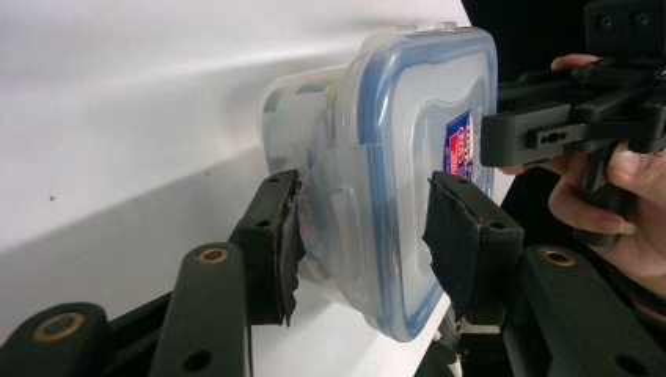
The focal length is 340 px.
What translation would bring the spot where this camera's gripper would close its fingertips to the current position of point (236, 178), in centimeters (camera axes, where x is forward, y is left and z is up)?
(1.7, 4.7, 1.2)

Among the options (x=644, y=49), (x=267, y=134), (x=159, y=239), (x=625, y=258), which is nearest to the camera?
(x=159, y=239)

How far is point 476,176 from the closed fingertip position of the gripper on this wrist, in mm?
80

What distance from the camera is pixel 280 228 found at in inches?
3.07

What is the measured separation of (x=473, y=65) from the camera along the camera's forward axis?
14.2 centimetres

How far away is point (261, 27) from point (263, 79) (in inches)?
1.10

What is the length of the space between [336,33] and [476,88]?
9.4 centimetres

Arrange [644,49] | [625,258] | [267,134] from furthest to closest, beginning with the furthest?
[625,258] → [644,49] → [267,134]

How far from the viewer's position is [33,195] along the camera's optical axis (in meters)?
0.087

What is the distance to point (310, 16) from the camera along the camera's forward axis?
18.9 cm

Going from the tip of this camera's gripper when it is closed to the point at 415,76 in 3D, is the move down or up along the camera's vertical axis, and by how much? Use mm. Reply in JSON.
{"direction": "up", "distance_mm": 39}

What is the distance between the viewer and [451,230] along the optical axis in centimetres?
8.5

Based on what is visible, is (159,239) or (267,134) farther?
(267,134)

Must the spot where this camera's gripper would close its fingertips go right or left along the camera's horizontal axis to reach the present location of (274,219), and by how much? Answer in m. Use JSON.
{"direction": "left", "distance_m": 0.023}

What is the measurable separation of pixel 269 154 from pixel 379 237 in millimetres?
63

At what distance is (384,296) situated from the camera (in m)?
0.095

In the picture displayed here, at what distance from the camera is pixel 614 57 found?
19.6 cm

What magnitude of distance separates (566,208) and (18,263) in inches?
10.50

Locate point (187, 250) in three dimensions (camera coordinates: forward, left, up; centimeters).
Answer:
(11.0, 4.7, -2.0)

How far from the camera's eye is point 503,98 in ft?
0.660

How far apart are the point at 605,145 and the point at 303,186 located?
0.151 metres

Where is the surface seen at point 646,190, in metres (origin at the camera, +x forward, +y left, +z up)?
(0.174, -0.161, -0.001)

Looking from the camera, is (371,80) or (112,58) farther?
(112,58)

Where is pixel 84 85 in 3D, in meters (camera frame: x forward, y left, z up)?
(0.101, 0.074, 0.031)

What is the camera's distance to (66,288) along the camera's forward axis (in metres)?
0.087
